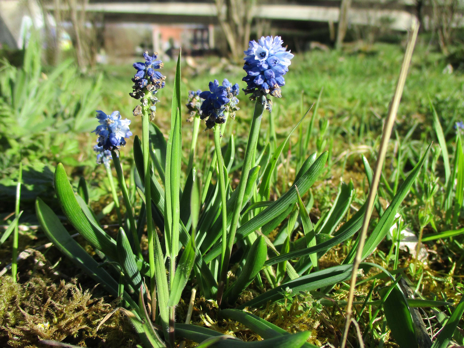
Which has the lower depth value, the grass blade at pixel x=392, y=210 or the pale blue floret at pixel x=266, y=66?
The pale blue floret
What distance is there between the flower bud cluster at pixel x=194, y=104 and the green flower stem at pixel x=147, y=193?
2.6 inches
ok so the dark blue floret at pixel x=147, y=76 and the flower bud cluster at pixel x=194, y=104, which one is further away from the camera in this shot
The flower bud cluster
